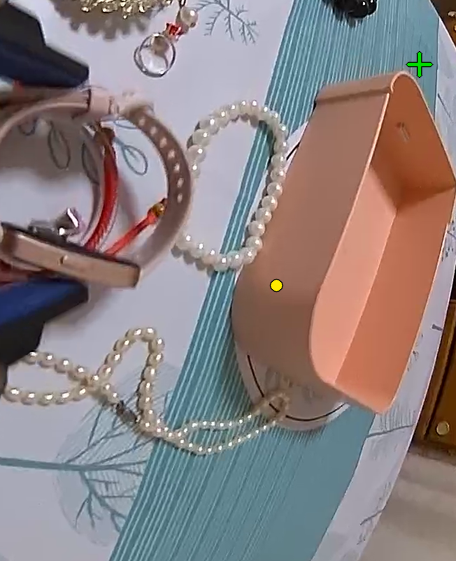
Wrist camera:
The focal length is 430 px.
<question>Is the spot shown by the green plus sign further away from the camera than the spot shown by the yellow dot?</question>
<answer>yes</answer>
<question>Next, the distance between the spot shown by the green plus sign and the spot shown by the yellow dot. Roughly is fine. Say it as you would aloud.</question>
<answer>three hundred millimetres</answer>
